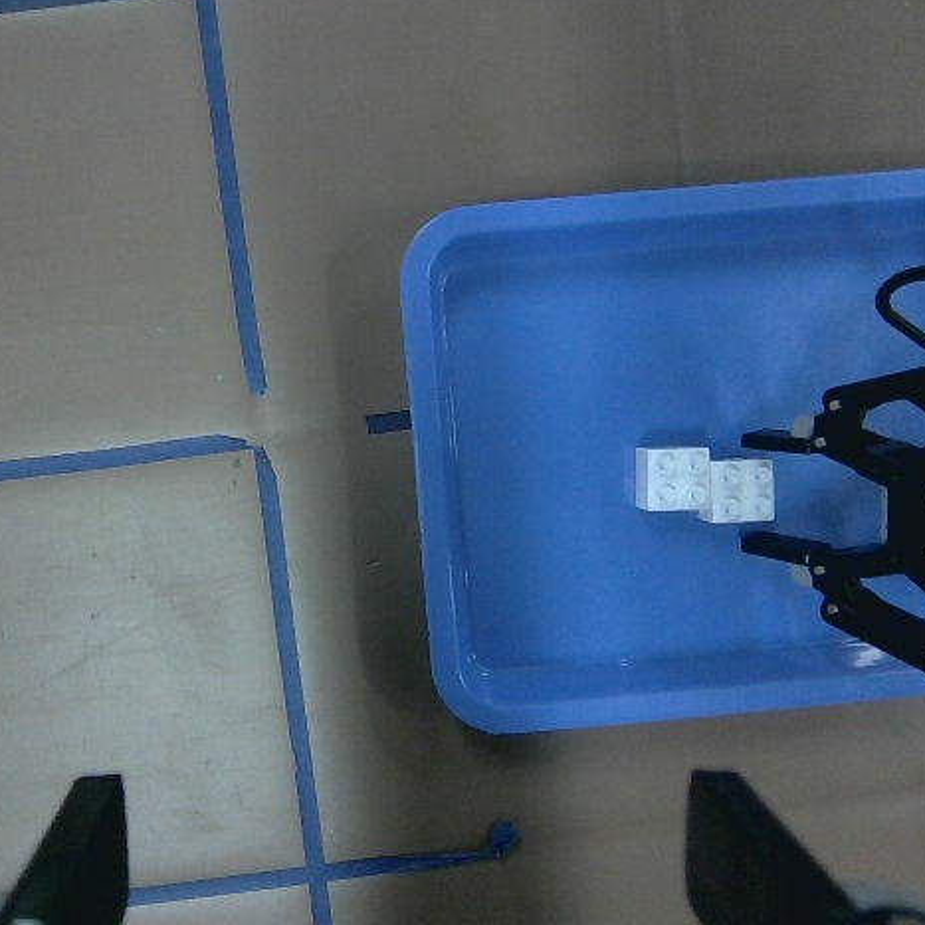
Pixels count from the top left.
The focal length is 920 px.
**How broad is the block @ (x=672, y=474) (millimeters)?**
35mm

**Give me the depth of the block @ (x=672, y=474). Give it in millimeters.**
471mm

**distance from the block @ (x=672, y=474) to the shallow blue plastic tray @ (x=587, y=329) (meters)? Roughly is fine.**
0.09m

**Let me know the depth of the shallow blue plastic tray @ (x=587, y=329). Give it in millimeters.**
486mm

